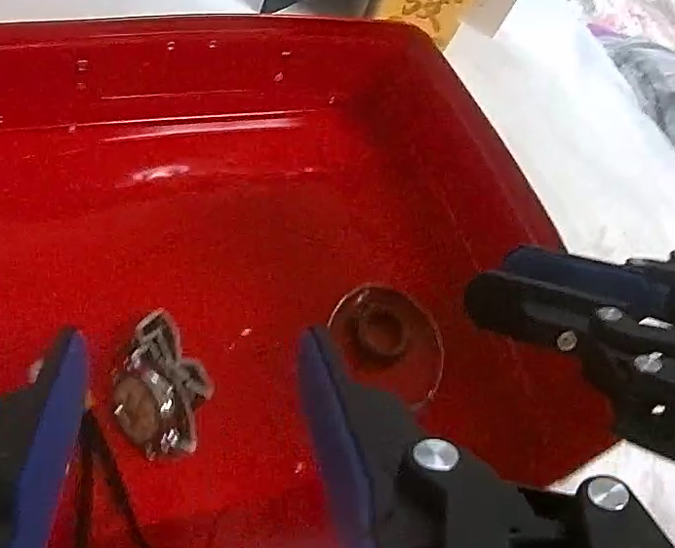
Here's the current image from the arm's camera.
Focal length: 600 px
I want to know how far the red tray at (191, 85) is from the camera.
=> 274 mm
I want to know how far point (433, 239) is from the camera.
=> 309 mm
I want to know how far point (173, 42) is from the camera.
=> 246 mm
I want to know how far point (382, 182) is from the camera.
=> 324 mm
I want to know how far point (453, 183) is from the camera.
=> 297 mm
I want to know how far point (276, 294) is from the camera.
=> 263 mm
